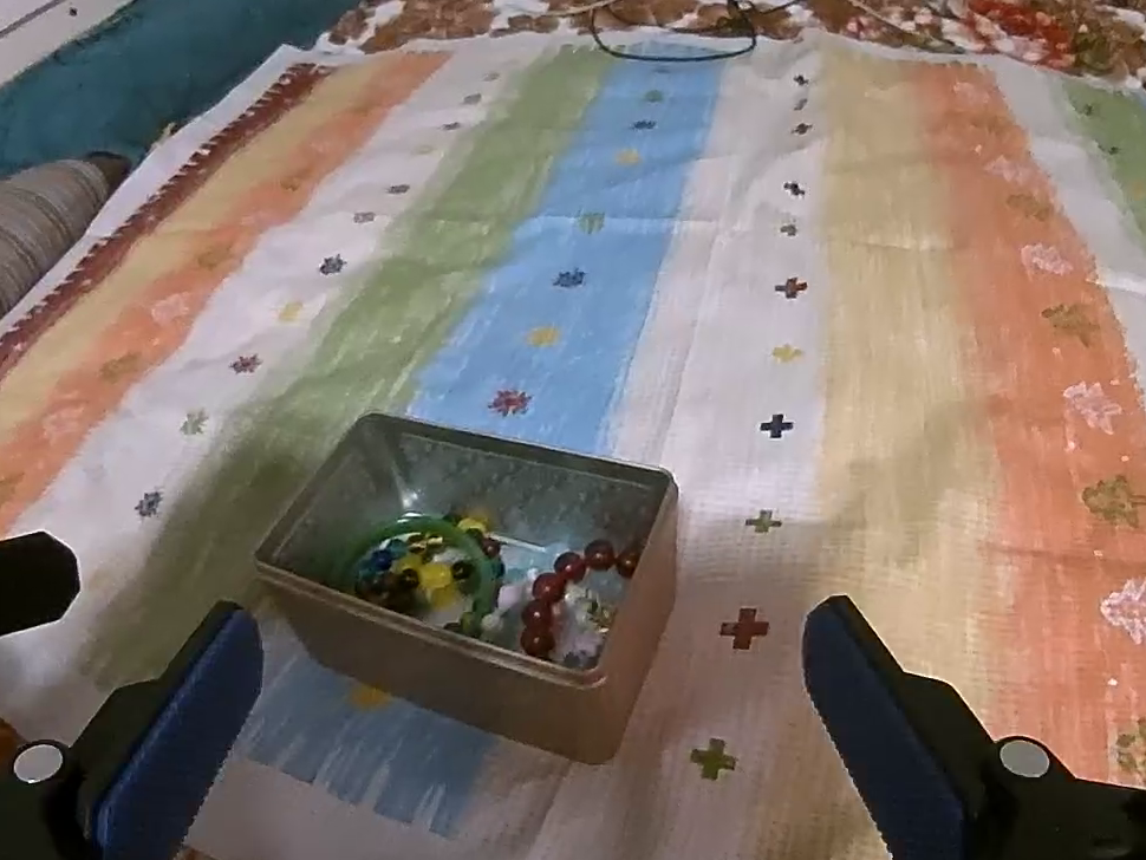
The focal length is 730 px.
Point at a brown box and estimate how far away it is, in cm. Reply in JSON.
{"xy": [391, 466], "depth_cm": 33.0}
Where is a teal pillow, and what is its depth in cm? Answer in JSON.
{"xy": [207, 24], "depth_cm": 85.2}
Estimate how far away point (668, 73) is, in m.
0.69
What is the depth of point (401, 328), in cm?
46.0
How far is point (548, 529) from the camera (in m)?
0.32
